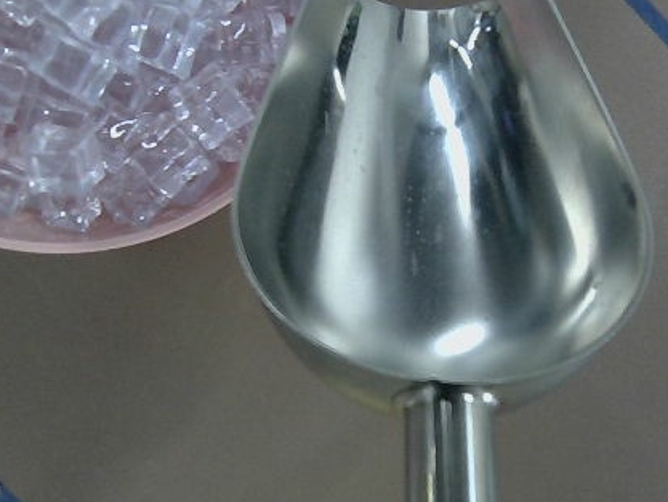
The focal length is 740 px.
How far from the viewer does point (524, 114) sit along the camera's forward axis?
0.574 ft

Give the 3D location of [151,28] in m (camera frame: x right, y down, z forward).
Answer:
(-0.071, -0.087, 0.304)

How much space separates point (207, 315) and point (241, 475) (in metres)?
0.08

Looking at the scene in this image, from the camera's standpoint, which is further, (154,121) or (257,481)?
(257,481)

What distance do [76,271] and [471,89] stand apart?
243mm

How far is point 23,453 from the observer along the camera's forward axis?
352 mm

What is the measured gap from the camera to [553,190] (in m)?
0.17

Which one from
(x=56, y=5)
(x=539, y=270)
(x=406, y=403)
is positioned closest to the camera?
(x=406, y=403)

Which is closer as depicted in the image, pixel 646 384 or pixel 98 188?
pixel 98 188

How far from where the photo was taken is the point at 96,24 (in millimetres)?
301

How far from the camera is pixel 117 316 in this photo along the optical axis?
14.17 inches

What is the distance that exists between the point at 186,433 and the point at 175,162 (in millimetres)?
132

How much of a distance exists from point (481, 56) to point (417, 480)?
0.11 meters

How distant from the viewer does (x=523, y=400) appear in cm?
14.2

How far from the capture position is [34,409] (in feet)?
1.16

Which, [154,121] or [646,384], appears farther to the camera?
[646,384]

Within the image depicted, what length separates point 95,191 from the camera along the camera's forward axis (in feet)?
1.01

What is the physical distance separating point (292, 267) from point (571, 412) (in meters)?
0.26

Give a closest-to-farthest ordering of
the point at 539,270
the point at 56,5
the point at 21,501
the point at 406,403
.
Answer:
the point at 406,403 < the point at 539,270 < the point at 56,5 < the point at 21,501

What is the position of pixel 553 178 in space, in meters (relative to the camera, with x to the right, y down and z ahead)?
(0.050, -0.016, 0.166)

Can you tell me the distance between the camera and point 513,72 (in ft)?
0.59

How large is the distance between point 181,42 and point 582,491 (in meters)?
0.28

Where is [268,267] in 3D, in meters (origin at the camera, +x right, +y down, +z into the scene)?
(-0.014, 0.003, 0.159)
